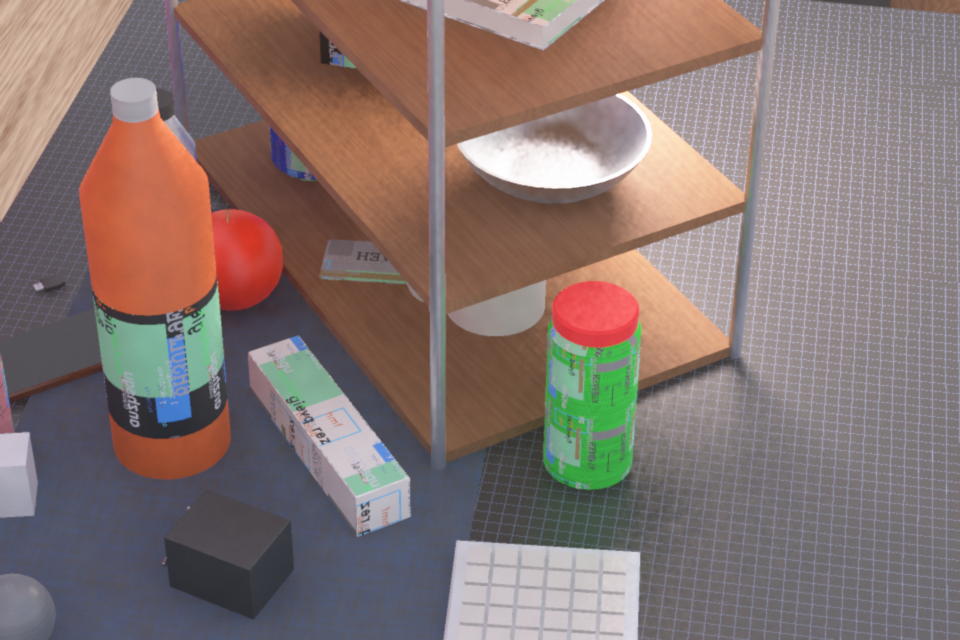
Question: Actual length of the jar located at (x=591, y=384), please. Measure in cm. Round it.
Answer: About 16 centimetres.

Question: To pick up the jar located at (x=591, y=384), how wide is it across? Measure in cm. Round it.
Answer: About 6 centimetres.

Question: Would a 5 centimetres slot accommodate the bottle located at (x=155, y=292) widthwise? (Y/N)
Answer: N.

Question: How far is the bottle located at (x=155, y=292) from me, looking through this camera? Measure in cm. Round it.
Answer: About 144 centimetres.

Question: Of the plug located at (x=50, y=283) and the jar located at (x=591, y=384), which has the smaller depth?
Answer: The jar.

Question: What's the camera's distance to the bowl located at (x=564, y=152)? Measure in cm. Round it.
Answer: About 161 centimetres.

